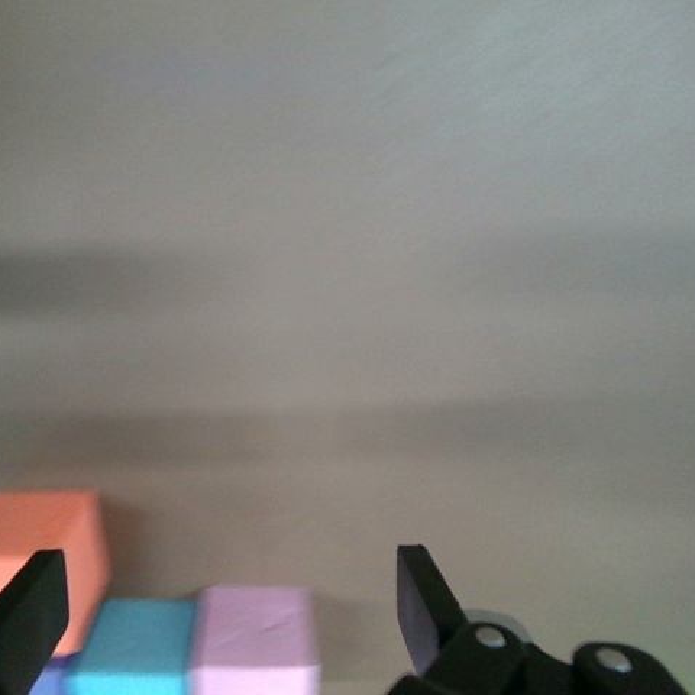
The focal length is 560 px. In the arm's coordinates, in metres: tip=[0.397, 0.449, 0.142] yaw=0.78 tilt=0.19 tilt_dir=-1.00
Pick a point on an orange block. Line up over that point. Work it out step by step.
Orange block: at (15, 524)
Going straight down, the gripper lands at: (259, 381)
Offset right in the image ≈ -0.130 m
Offset up in the image ≈ -0.071 m
Image right, in the arm's axes = (cos(yaw), sin(yaw)) = (cos(0.78), sin(0.78)) = (0.711, 0.703)
Image up, in the arm's axes = (-sin(yaw), cos(yaw)) = (-0.703, 0.711)
Move = offset right × image right + offset up × image up = -0.130 × (0.711, 0.703) + (-0.071) × (-0.703, 0.711) = (-0.043, -0.142) m
Goal = tip + move = (0.397, 0.449) + (-0.043, -0.142) = (0.354, 0.307) m
Length of the move = √((-0.043)² + (-0.142)²) = 0.148 m
Lined up before moving (within 0.02 m)? 0.148 ≥ 0.02, so no
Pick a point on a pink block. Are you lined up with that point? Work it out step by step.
Pink block: at (257, 630)
Going straight down, the gripper lands at: (259, 381)
Offset right in the image ≈ -0.001 m
Offset up in the image ≈ -0.135 m
Image right, in the arm's axes = (cos(yaw), sin(yaw)) = (cos(0.78), sin(0.78)) = (0.711, 0.703)
Image up, in the arm's axes = (-sin(yaw), cos(yaw)) = (-0.703, 0.711)
Move = offset right × image right + offset up × image up = -0.001 × (0.711, 0.703) + (-0.135) × (-0.703, 0.711) = (0.094, -0.097) m
Goal = tip + move = (0.397, 0.449) + (0.094, -0.097) = (0.491, 0.352) m
Length of the move = √(0.094² + (-0.097)²) = 0.135 m
Lined up (within 0.02 m)? 0.135 ≥ 0.02, so no
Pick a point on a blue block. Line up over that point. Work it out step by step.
Blue block: at (138, 647)
Going straight down, the gripper lands at: (259, 381)
Offset right in the image ≈ -0.068 m
Offset up in the image ≈ -0.147 m
Image right, in the arm's axes = (cos(yaw), sin(yaw)) = (cos(0.78), sin(0.78)) = (0.711, 0.703)
Image up, in the arm's axes = (-sin(yaw), cos(yaw)) = (-0.703, 0.711)
Move = offset right × image right + offset up × image up = -0.068 × (0.711, 0.703) + (-0.147) × (-0.703, 0.711) = (0.055, -0.152) m
Goal = tip + move = (0.397, 0.449) + (0.055, -0.152) = (0.452, 0.297) m
Length of the move = √(0.055² + (-0.152)²) = 0.162 m
Lined up before moving (within 0.02 m)? 0.162 ≥ 0.02, so no
